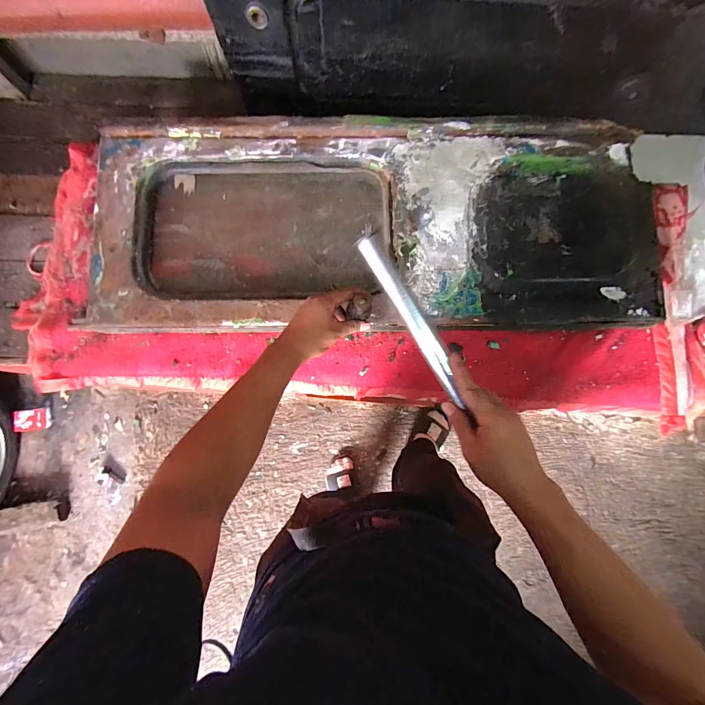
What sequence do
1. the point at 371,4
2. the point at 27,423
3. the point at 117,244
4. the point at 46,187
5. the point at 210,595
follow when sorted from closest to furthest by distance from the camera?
the point at 371,4, the point at 117,244, the point at 46,187, the point at 210,595, the point at 27,423

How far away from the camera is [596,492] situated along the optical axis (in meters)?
1.263

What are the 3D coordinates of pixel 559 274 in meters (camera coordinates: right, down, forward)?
(0.367, -0.138, 0.647)

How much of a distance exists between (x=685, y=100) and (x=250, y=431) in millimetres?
1091

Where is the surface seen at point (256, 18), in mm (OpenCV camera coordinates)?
(-145, -504, 552)

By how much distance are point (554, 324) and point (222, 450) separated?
1.875 ft

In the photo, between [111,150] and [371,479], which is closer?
[111,150]

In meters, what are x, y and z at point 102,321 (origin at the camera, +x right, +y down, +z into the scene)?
(-0.426, -0.053, 0.622)

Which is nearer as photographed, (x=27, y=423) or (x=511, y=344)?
(x=511, y=344)

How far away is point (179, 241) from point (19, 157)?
41.0 centimetres

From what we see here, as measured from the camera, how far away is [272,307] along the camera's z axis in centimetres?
63.1

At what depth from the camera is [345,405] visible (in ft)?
4.363

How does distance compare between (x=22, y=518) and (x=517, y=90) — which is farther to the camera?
(x=22, y=518)

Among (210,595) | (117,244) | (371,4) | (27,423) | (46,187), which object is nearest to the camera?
(371,4)

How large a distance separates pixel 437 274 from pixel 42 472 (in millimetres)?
1599

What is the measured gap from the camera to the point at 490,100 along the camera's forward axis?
26.39 inches

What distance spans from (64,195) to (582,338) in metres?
1.015

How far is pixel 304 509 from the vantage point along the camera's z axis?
559mm

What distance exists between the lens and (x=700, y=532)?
122.4cm

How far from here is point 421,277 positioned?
644 mm

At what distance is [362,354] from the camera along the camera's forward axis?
0.683 meters

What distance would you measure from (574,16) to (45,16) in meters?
0.843

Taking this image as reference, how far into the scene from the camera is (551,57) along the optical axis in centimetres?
59.5
